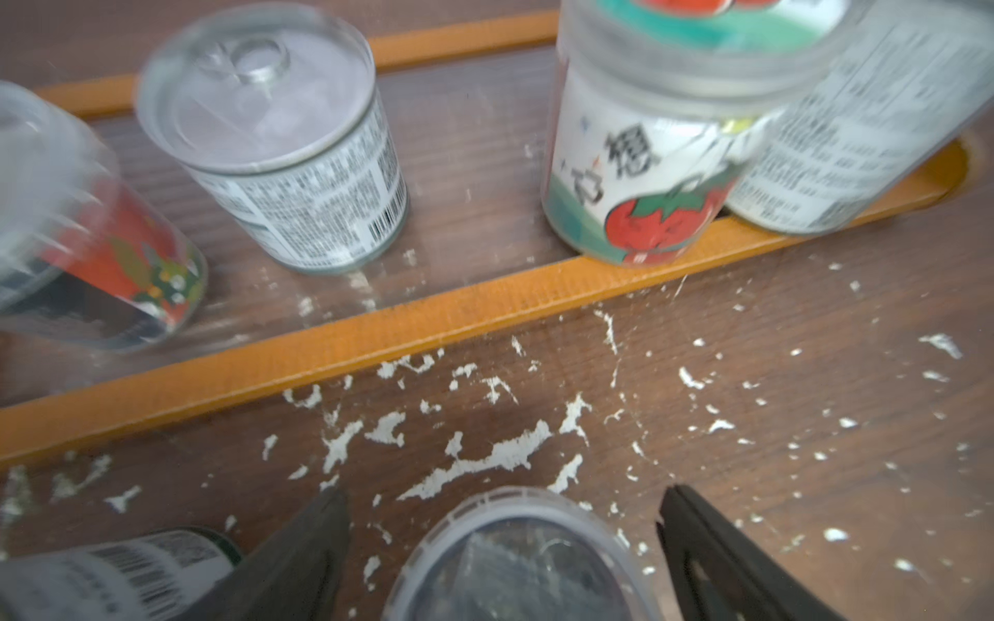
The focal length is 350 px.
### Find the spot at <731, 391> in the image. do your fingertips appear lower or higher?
lower

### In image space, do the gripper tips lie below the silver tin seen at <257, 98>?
yes

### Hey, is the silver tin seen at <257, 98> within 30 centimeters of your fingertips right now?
yes

